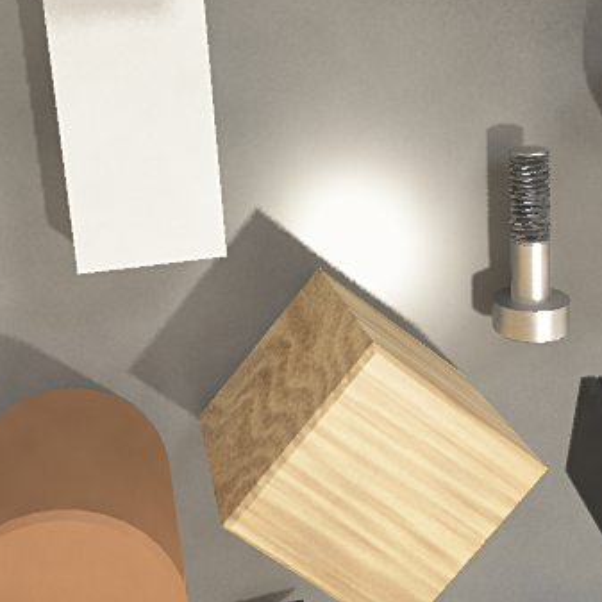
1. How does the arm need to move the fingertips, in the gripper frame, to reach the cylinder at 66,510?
left: 1.5 cm / down: 6.6 cm / forward: 6.2 cm
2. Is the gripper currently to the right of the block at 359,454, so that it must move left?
no
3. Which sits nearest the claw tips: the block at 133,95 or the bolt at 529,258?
the block
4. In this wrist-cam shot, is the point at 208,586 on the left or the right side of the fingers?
right
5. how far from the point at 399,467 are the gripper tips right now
around 11.3 cm
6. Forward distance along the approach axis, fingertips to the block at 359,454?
around 7.3 cm
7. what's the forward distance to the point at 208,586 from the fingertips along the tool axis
around 11.0 cm
